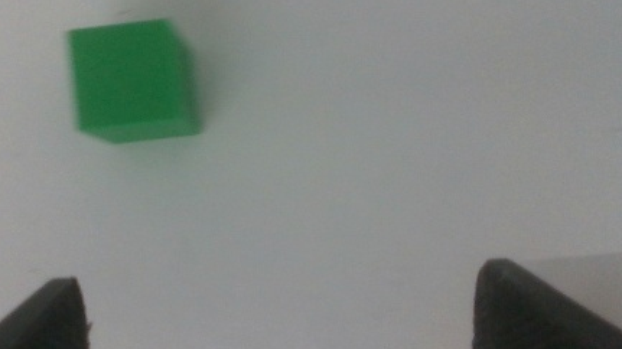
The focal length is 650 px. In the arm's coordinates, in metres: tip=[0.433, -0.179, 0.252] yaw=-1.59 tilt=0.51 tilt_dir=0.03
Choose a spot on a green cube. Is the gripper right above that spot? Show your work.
Green cube: pixel (130, 56)
Where the gripper would land: (291, 277)
Offset right in the picture ≈ -0.064 m
Offset up in the picture ≈ 0.097 m
Picture right, in the arm's axes = (cos(yaw), sin(yaw)) = (cos(-1.59), sin(-1.59)) = (-0.019, -1.000)
Picture up, in the arm's axes = (-sin(yaw), cos(yaw)) = (1.000, -0.019)
Move = offset right × picture right + offset up × picture up = -0.064 × (-0.019, -1.000) + 0.097 × (1.000, -0.019) = (0.098, 0.062) m
New position = tip + move = (0.433, -0.179) + (0.098, 0.062) = (0.531, -0.117) m
Distance to move = √(0.098² + 0.062²) = 0.116 m
Lined up (within 0.02 m)? 0.116 ≥ 0.02, so no
